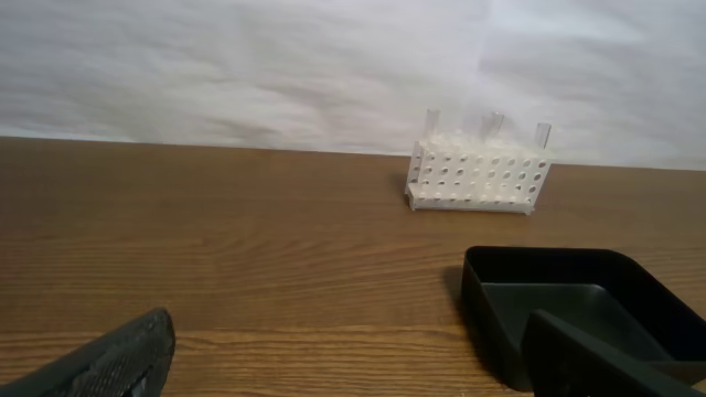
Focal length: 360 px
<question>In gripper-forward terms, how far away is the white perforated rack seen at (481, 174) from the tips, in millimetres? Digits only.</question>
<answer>372</answer>
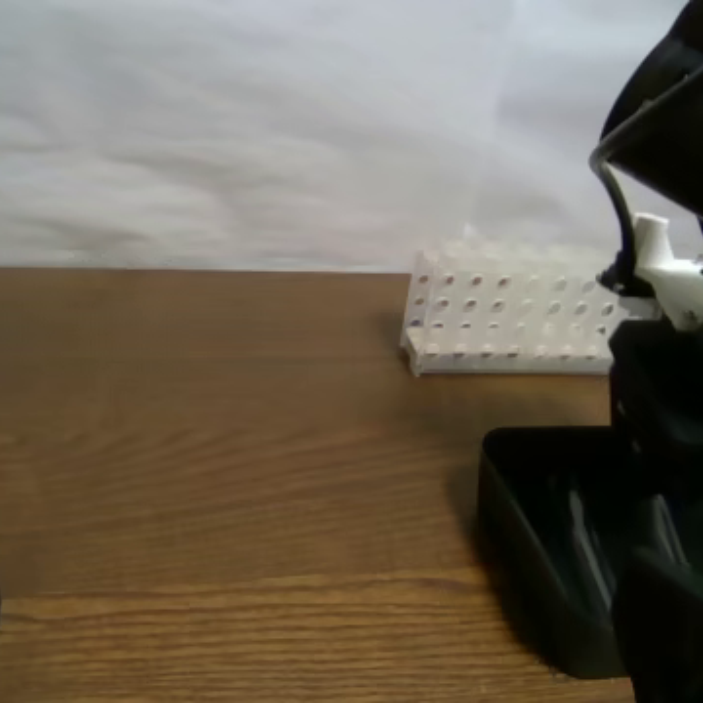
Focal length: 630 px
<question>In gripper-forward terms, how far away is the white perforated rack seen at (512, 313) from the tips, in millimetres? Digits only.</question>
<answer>381</answer>
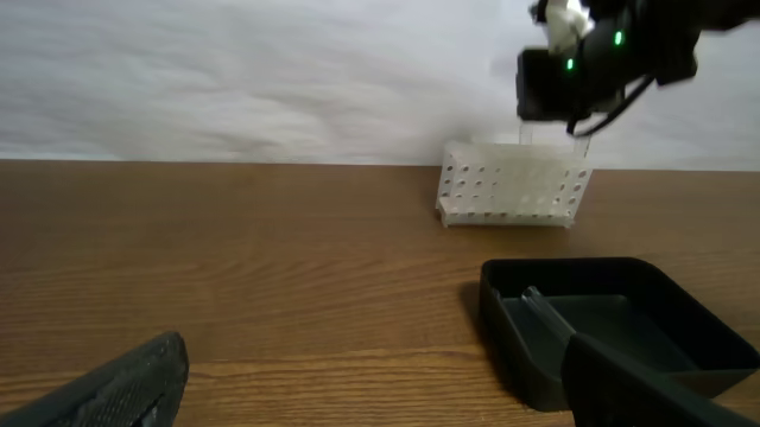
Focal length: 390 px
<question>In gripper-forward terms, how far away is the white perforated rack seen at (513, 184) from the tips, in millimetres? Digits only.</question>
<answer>382</answer>
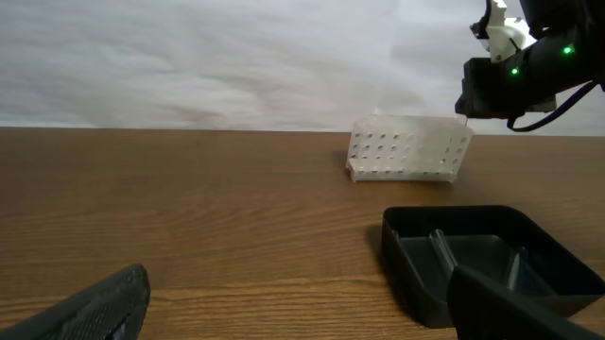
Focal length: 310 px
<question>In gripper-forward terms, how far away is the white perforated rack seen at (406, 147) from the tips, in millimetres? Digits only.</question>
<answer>382</answer>
